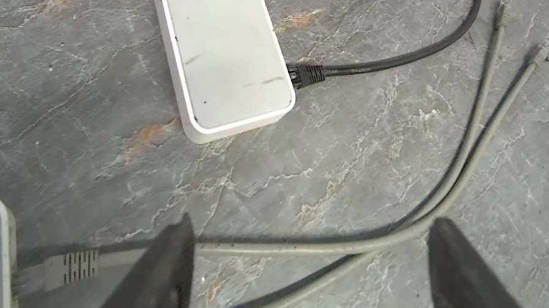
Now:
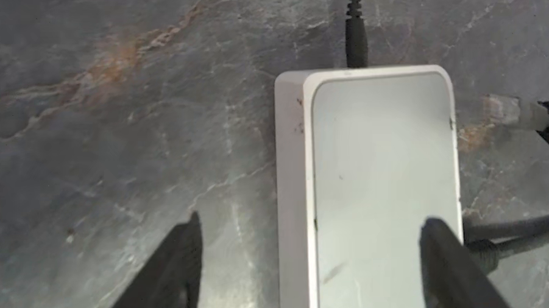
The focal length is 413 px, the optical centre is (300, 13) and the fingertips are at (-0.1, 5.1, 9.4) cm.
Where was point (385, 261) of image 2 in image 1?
[226, 56]
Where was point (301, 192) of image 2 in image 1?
[165, 27]
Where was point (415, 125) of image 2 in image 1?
out of view
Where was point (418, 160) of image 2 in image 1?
[238, 11]
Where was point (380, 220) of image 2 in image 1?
[218, 37]
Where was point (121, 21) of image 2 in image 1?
out of view
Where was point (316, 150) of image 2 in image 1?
[170, 6]
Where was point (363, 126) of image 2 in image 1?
out of view
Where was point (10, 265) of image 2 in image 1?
[22, 79]
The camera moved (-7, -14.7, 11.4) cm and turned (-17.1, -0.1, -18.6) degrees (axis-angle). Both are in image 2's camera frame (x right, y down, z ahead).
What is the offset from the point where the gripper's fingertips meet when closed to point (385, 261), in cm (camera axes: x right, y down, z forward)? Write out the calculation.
Match in image 1: (226, 56)
Lens distortion: small
With the camera's turn undone = (226, 56) rotated by (17.1, 0.1, 18.6) degrees = (235, -93)
Disparity in y = -93 - 261 = -354 px
Pixels from centre = -93 - 13 = -106 px
Depth = (focal length * move down - pixels from centre * move ahead) / disparity = (413 * (-14.7) - (-106) * 11.4) / (-354) = (-6071.1 - (-1208.4)) / (-354) = -4862.7 / (-354) = 13.7 cm
Right of the camera ~ 2.8 cm
Down from the camera ~ 7.7 cm
Offset = (right, down, depth) - fingertips = (2.8, 7.7, 13.7) - (-0.1, 5.1, 9.4) = (2.9, 2.6, 4.3) cm
If I closed now, would that point be between the fingertips? no
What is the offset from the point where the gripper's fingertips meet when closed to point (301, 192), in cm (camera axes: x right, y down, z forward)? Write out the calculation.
Match in image 1: (165, 27)
Lens distortion: small
With the camera's turn undone = (165, 27) rotated by (17.1, 0.1, 18.6) degrees = (182, -144)
Disparity in y = -144 - 192 = -336 px
Pixels from centre = -144 - 13 = -157 px
Depth = (focal length * move down - pixels from centre * move ahead) / disparity = (413 * (-14.7) - (-157) * 11.4) / (-336) = (-6071.1 - (-1789.8)) / (-336) = -4281.3 / (-336) = 12.7 cm
Right of the camera ~ 0.0 cm
Down from the camera ~ 5.1 cm
Offset = (right, down, depth) - fingertips = (0.0, 5.1, 12.7) - (-0.1, 5.1, 9.4) = (0.1, 0.0, 3.3) cm
If I closed now, would that point be between the fingertips? no
